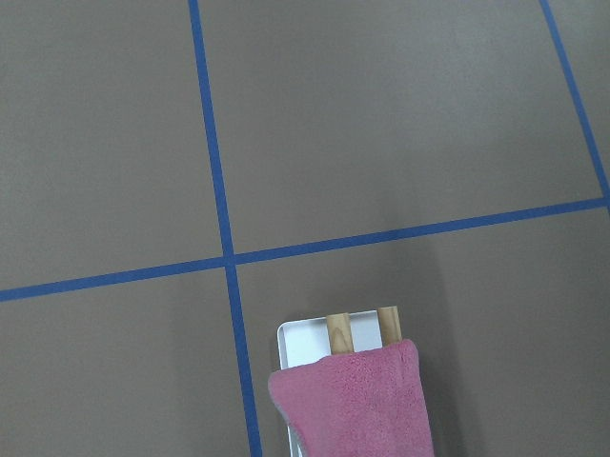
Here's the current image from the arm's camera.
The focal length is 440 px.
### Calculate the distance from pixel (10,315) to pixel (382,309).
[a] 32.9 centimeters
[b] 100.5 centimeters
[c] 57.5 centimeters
a

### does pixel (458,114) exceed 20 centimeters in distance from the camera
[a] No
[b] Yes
b

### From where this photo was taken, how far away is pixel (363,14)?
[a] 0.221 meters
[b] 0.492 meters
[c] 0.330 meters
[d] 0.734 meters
b

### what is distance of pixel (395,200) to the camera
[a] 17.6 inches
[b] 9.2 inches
a

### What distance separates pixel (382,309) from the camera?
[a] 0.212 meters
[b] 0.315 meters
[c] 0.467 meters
b

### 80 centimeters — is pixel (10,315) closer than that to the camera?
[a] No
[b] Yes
b

